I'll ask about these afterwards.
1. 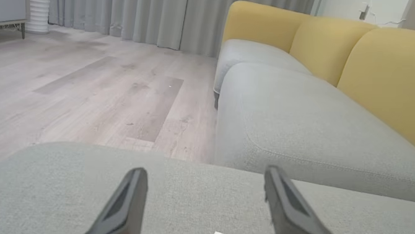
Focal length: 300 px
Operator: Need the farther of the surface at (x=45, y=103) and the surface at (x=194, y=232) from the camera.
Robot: the surface at (x=45, y=103)
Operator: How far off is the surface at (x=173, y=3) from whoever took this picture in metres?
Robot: 3.71 m
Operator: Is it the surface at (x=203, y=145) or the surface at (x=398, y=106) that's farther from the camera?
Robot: the surface at (x=203, y=145)
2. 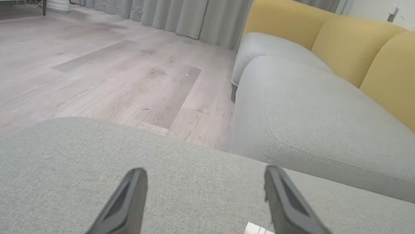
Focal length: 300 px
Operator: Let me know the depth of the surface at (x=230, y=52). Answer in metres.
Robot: 3.55 m
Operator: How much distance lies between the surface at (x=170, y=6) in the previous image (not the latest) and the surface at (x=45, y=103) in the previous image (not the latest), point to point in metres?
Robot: 2.54 m
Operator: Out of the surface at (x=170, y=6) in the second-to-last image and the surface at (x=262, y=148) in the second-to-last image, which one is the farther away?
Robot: the surface at (x=170, y=6) in the second-to-last image
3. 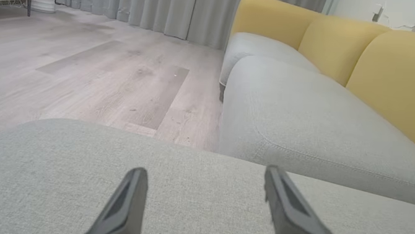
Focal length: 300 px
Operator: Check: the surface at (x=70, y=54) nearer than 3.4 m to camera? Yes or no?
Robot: yes
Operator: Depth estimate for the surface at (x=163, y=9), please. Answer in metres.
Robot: 3.73 m
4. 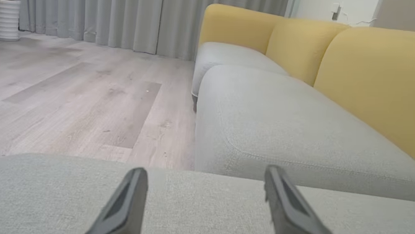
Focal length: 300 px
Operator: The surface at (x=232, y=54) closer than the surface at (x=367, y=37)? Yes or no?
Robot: no
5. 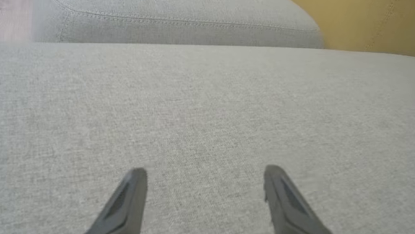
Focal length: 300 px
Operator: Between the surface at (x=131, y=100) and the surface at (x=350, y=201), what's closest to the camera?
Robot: the surface at (x=350, y=201)
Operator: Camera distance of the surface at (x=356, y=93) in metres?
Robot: 0.31 m
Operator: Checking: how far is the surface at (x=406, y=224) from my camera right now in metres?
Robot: 0.17 m
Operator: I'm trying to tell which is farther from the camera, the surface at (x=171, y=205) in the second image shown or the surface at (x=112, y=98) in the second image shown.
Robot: the surface at (x=112, y=98) in the second image shown
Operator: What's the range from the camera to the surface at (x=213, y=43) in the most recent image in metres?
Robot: 0.56 m
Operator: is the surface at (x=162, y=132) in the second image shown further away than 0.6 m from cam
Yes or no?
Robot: yes
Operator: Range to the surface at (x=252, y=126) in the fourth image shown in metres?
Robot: 0.78 m
